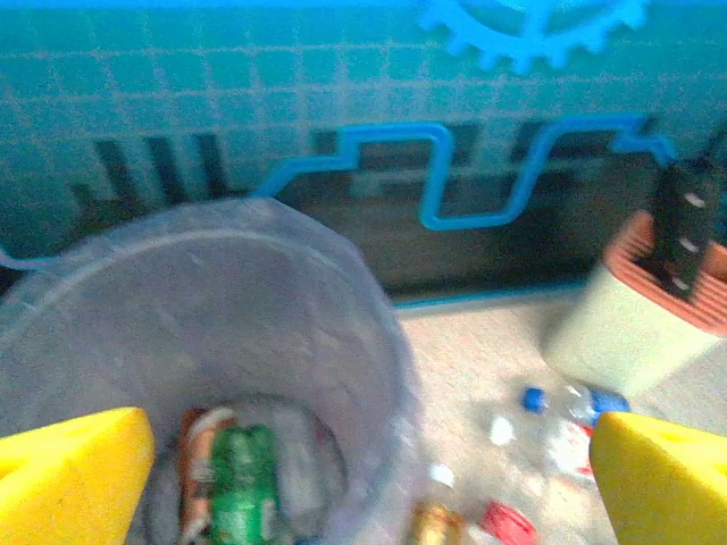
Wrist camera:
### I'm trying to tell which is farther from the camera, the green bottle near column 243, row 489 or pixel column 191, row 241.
the green bottle near column 243, row 489

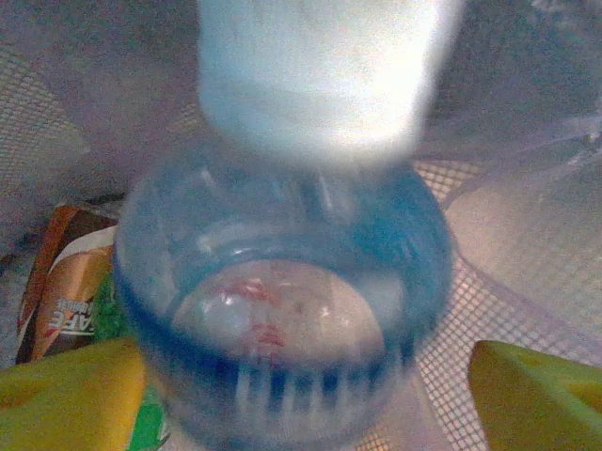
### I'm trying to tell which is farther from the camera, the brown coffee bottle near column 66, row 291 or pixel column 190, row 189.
the brown coffee bottle near column 66, row 291

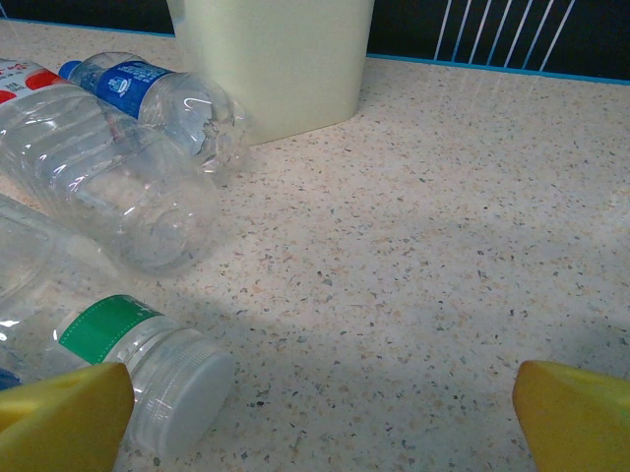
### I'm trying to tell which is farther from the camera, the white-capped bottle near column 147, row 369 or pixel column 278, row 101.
pixel column 278, row 101

